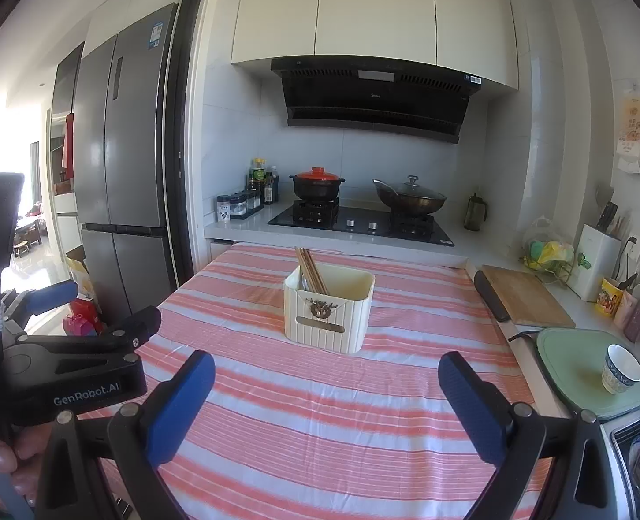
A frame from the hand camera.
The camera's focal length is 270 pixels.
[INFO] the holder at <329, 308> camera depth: 48 cm
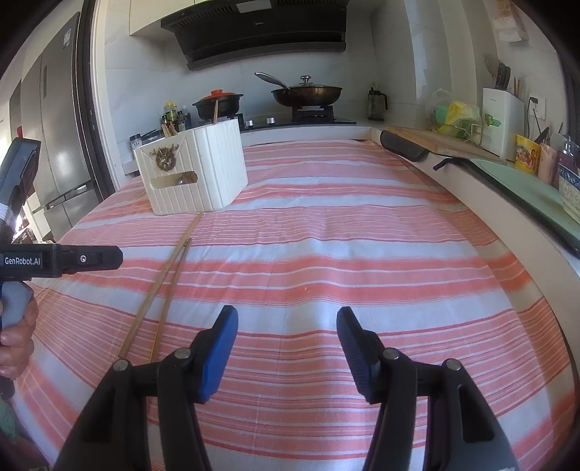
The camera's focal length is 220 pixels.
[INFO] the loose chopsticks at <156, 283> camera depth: 20 cm
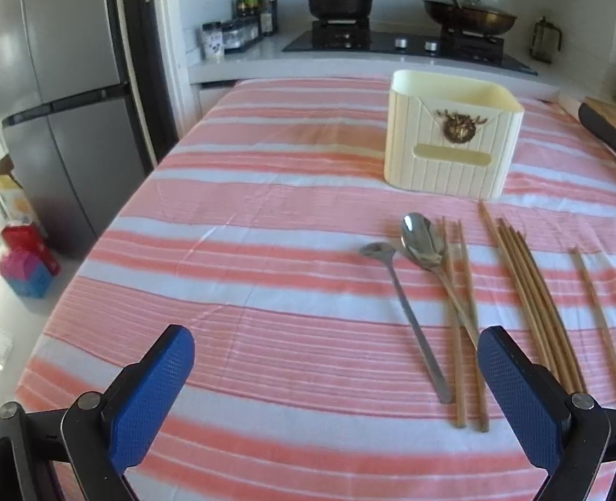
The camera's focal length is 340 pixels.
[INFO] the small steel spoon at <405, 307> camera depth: 28 cm
